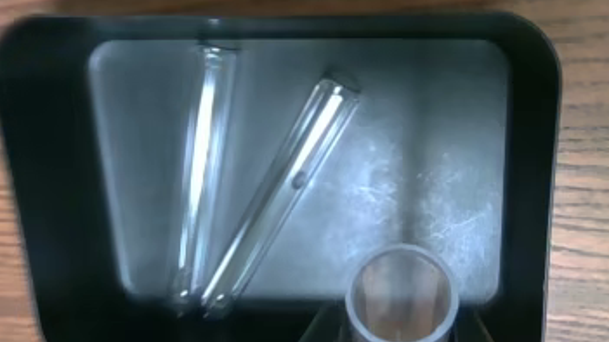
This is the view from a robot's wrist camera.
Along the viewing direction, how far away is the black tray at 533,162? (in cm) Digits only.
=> 19.3
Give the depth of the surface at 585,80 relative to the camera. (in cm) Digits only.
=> 20.2
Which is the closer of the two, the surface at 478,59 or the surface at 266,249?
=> surface at 478,59
